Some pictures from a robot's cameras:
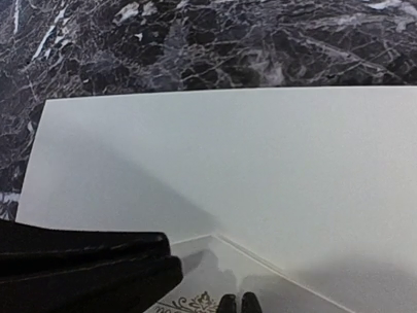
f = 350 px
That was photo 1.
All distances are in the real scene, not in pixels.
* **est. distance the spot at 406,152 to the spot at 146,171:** 0.090 m
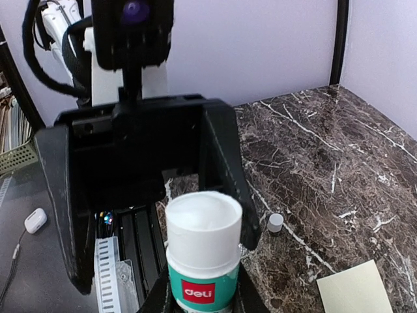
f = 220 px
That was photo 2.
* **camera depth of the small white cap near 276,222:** 0.327 m
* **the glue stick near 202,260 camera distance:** 0.054 m
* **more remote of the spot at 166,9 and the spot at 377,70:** the spot at 377,70
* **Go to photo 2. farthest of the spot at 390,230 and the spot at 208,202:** the spot at 390,230
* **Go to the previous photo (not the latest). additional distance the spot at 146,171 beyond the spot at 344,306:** 0.045 m
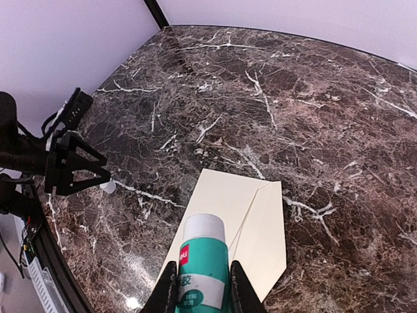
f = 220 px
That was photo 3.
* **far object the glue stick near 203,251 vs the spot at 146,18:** the spot at 146,18
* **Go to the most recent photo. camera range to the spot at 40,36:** 0.476 m
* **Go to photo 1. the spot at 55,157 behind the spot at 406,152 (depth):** 0.072 m
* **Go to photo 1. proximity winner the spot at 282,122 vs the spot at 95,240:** the spot at 95,240
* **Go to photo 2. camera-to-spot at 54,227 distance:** 0.380 m
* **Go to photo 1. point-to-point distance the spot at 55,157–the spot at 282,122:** 0.112 m
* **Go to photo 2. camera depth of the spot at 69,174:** 0.084 m
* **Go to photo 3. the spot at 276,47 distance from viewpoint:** 0.450 m
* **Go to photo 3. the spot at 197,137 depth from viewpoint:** 0.391 m
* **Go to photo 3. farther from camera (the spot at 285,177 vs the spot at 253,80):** the spot at 253,80
